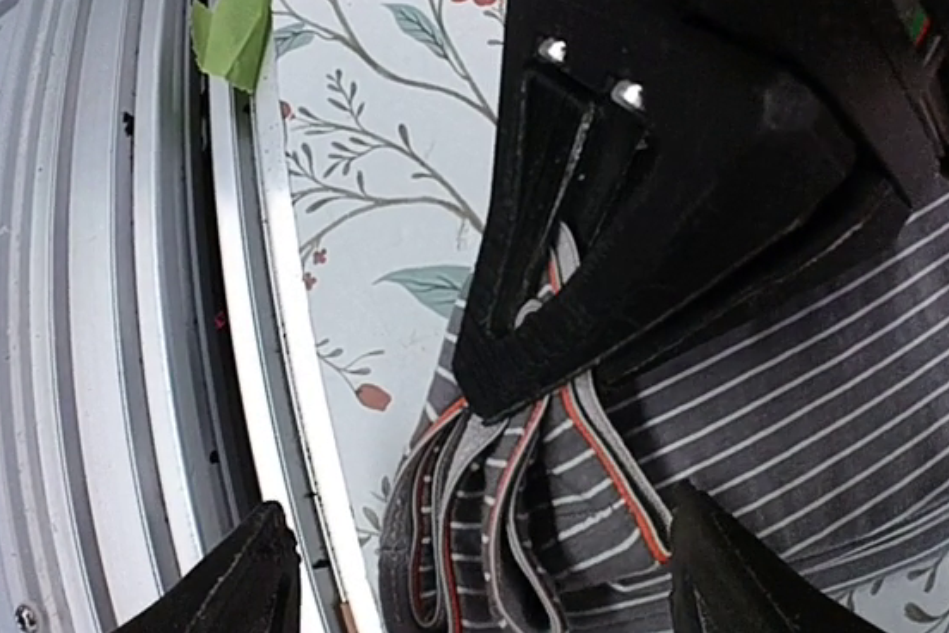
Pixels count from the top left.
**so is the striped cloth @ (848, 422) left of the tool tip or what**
No.

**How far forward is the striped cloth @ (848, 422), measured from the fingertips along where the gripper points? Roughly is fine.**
Approx. 2 cm.

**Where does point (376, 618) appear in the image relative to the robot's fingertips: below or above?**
Below.

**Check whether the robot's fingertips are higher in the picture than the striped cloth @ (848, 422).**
No.

